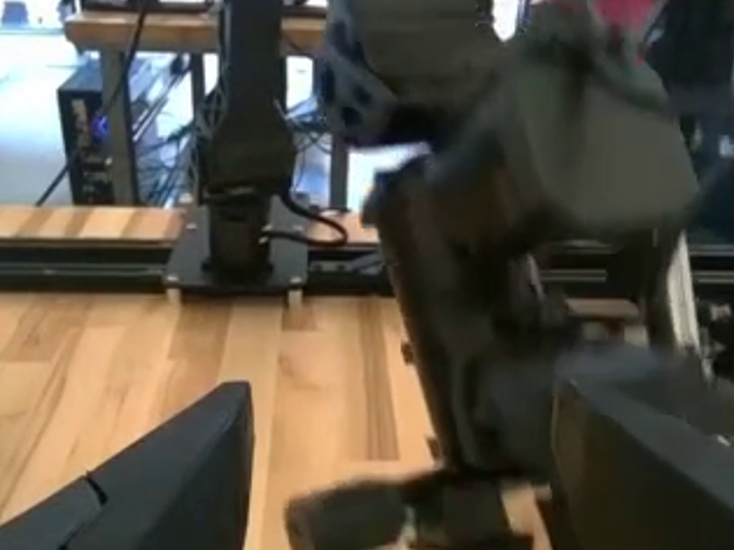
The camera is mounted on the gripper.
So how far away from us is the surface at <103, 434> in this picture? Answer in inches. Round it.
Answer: approx. 20 inches
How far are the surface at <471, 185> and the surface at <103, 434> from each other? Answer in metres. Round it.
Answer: approx. 0.37 metres
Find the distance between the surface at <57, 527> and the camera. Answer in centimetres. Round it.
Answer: approx. 6 centimetres
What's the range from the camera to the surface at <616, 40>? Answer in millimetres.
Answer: approx. 248 millimetres
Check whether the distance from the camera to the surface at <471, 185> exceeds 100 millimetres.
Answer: yes
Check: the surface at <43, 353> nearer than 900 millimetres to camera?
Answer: yes
